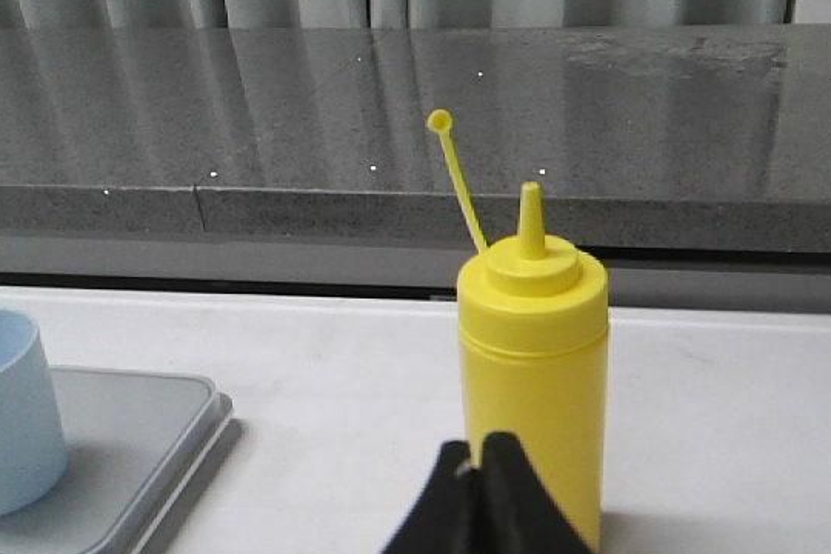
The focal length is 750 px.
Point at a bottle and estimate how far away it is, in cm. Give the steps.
Location: (530, 293)
Endpoints: (460, 337), (607, 319)
Apparent span = √((607 - 460)² + (337 - 319)²) = 148 px
True span ≈ 5.5 cm
Distance from the camera = focal length × true span / apparent span = 750 × 5.5 / 148 = 27.9 cm
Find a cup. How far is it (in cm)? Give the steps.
Location: (30, 457)
Endpoints: (29, 319), (29, 503)
Apparent span = 503 - 319 = 184 px
True span ≈ 9.0 cm
Distance from the camera = focal length × true span / apparent span = 750 × 9.0 / 184 = 36.7 cm
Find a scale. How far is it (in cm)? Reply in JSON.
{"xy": [150, 436], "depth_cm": 41.8}
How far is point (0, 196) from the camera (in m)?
0.611
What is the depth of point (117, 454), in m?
0.405
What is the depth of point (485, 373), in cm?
27.3
